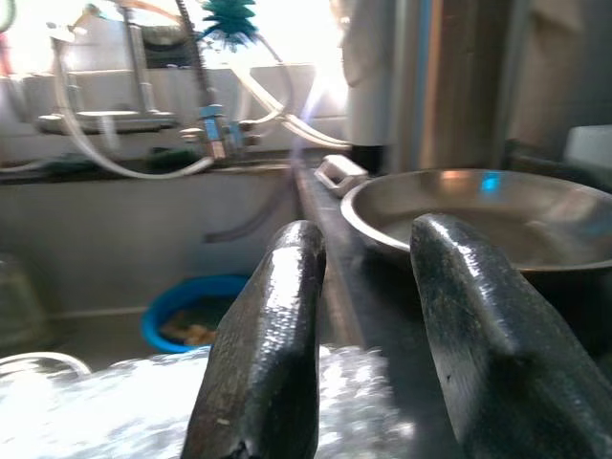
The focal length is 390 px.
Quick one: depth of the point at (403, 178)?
Roughly 0.326 m.

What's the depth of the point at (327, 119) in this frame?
Looks like 0.564 m.

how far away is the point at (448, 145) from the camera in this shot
Depth: 0.344 m.

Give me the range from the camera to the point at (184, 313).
Its depth is about 0.545 m.

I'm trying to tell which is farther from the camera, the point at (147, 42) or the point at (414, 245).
The point at (147, 42) is further away.

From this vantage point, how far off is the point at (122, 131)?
I'd say 0.508 m.

